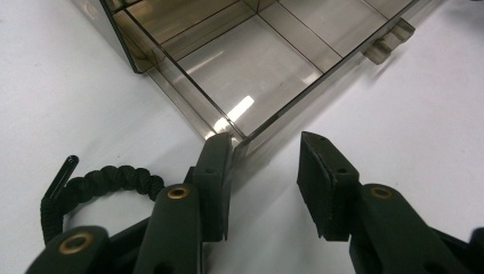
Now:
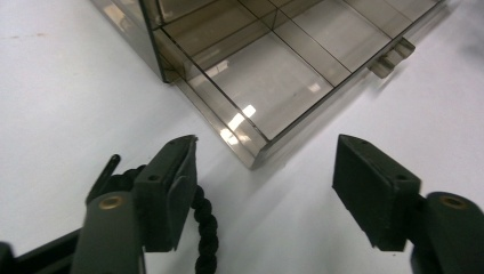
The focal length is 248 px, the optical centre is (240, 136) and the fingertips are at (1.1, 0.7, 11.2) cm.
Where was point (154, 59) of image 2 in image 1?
[120, 47]
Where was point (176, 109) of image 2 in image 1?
[149, 102]
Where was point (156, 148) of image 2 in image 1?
[127, 147]
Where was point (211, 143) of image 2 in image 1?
[189, 139]
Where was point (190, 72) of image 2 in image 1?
[163, 61]
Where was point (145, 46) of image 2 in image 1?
[110, 31]
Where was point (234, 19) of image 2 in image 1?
[214, 2]
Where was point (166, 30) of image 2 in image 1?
[130, 12]
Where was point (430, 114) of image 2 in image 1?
[431, 103]
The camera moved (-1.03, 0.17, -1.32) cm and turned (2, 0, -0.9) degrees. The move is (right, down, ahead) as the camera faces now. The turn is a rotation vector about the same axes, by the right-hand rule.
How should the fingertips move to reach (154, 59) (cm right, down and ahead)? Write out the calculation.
Match in image 1: (120, 47)
Lens distortion: small
Without the rotation = (120, 47) rotated by (-2, 0, 0.9) degrees = (123, 55)
Disparity in x = 123 - 154 = -31 px
Pixels from centre = 123 - 240 = -117 px
Depth = (focal length × move right - pixels from centre × move ahead) / disparity = (248 × (-1.03) - (-117) × (-1.32)) / (-31) = (-255.44 - 154.44) / (-31) = -409.88 / (-31) = 13.2 cm
Right of the camera = (x - centre x) × depth / focal length = (154 - 240) × 13.2 / 248 = -4.6 cm
Down from the camera = (y - centre y) × depth / focal length = (59 - 136) × 13.2 / 248 = -4.1 cm
Offset = (right, down, depth) - fingertips = (-4.6, -4.1, 13.2) - (1.1, 0.7, 11.2) = (-5.7, -4.8, 2.0) cm
Would closing now pinch that exact spot? no
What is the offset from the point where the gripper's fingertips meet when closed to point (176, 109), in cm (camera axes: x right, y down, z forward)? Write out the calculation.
Match in image 1: (149, 102)
Lens distortion: small
Without the rotation = (149, 102) rotated by (-2, 0, 0.9) degrees = (150, 109)
Disparity in x = 150 - 176 = -26 px
Pixels from centre = 150 - 240 = -90 px
Depth = (focal length × move right - pixels from centre × move ahead) / disparity = (248 × (-1.03) - (-90) × (-1.32)) / (-26) = (-255.44 - 118.8) / (-26) = -374.24 / (-26) = 14.4 cm
Right of the camera = (x - centre x) × depth / focal length = (176 - 240) × 14.4 / 248 = -3.7 cm
Down from the camera = (y - centre y) × depth / focal length = (109 - 136) × 14.4 / 248 = -1.6 cm
Offset = (right, down, depth) - fingertips = (-3.7, -1.6, 14.4) - (1.1, 0.7, 11.2) = (-4.8, -2.3, 3.2) cm
Would closing now pinch that exact spot? no
